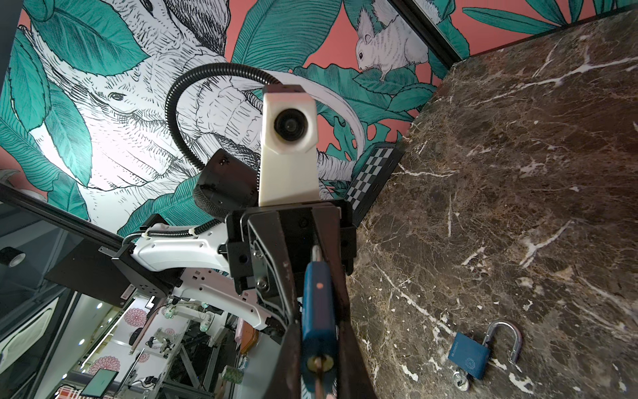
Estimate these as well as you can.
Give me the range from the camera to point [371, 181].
About 64.7 centimeters.

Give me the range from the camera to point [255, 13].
About 58.0 centimeters.

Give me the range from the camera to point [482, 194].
About 36.9 centimeters.

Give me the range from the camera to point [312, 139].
About 14.4 centimeters.

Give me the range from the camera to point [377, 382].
About 36.3 centimeters.

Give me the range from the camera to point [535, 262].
About 26.8 centimeters.

